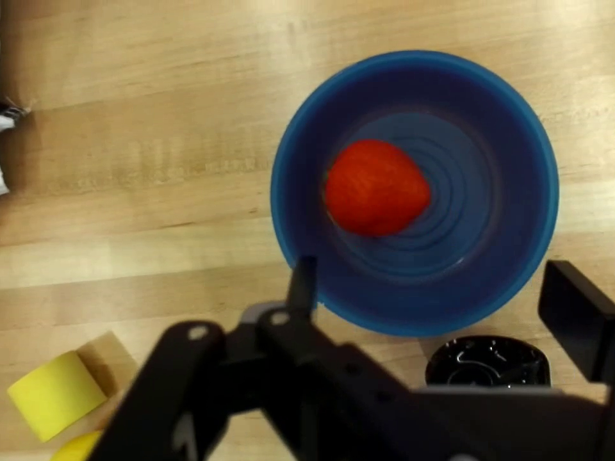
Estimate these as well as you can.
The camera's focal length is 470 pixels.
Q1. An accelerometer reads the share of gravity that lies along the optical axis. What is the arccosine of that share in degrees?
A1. 14

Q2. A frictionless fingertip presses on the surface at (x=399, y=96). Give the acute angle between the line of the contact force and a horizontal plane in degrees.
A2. 21

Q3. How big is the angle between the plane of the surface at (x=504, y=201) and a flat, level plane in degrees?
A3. 73

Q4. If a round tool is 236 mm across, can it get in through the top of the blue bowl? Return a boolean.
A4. False

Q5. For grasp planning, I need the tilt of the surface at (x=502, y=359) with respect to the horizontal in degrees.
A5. 18

